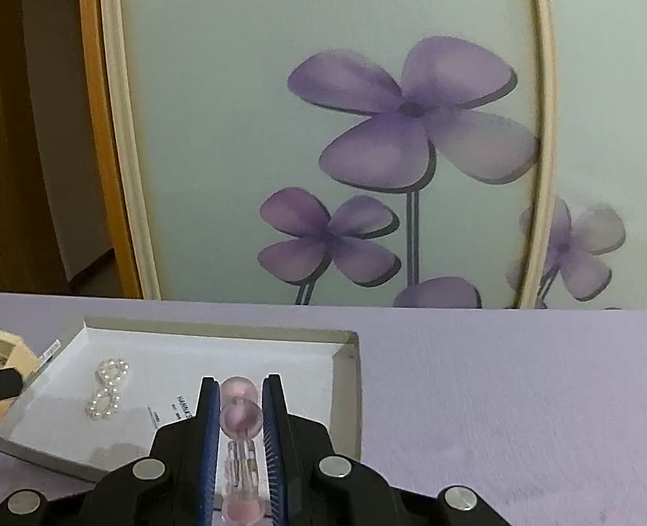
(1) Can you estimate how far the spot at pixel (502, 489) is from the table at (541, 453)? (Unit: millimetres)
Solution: 52mm
